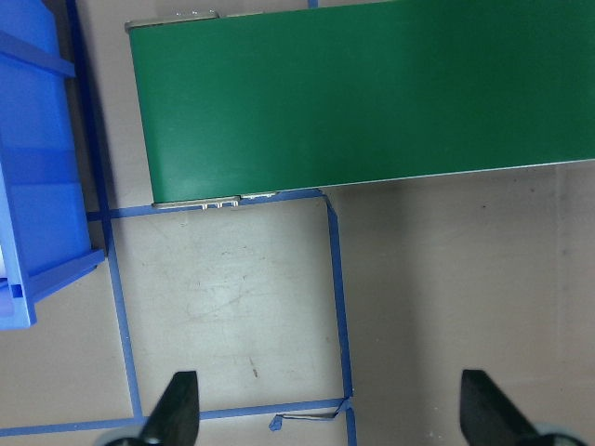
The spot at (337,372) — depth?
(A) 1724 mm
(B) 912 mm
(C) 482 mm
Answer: C
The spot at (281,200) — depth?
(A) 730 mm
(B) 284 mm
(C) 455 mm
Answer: C
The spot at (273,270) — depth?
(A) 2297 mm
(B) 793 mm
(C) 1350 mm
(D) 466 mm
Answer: D
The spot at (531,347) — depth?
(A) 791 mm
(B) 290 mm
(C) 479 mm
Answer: C
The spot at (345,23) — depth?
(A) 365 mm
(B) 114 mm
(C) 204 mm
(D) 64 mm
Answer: A
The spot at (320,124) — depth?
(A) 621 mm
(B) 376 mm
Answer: B
